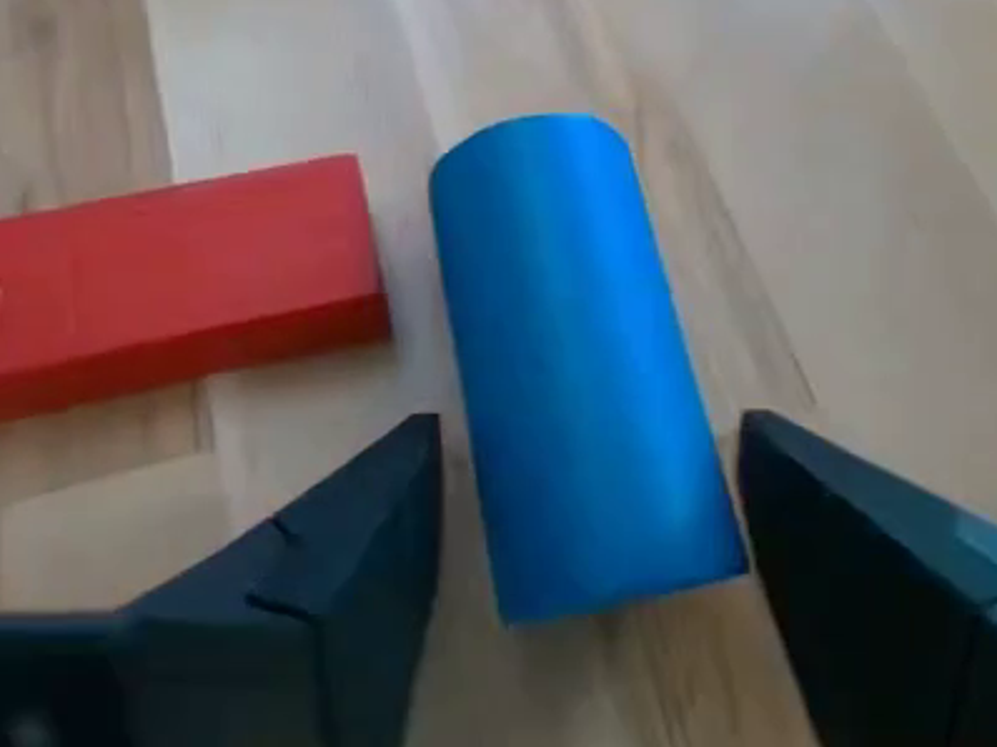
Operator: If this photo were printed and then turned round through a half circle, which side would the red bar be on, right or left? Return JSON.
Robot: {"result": "right"}
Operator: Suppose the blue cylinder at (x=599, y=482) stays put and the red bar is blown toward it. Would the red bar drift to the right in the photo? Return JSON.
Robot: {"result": "yes"}
